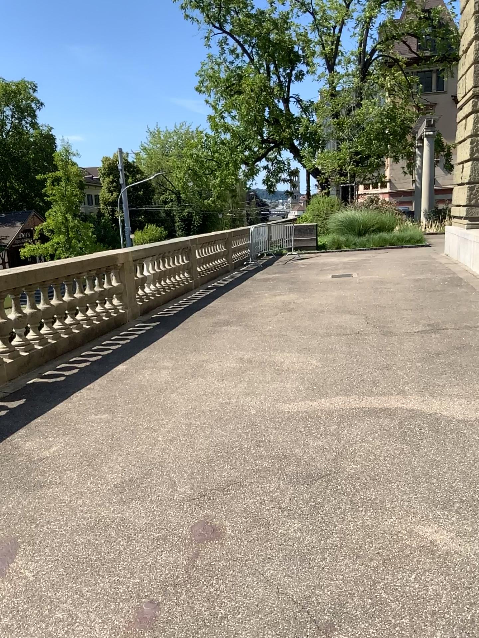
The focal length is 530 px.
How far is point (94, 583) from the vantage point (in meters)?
2.25

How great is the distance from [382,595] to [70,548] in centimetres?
143

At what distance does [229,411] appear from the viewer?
162 inches

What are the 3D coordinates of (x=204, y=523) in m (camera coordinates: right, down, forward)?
(-0.17, 1.05, 2.63)

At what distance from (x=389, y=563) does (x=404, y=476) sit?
29.4 inches

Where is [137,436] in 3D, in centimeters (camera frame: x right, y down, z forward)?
(-73, 89, 380)

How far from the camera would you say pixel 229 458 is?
3.31m

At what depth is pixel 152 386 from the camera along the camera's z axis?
4.92 meters

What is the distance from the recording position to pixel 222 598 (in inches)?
81.5

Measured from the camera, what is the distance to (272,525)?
2557 millimetres

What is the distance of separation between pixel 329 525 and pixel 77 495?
1430mm

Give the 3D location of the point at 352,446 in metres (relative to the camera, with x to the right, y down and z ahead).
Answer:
(0.71, 0.84, 3.31)

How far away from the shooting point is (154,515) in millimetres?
2727

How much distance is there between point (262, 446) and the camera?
3.44 metres

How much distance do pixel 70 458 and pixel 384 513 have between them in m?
2.04

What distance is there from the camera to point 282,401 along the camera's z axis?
417cm

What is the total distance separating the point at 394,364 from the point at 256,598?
9.80 ft
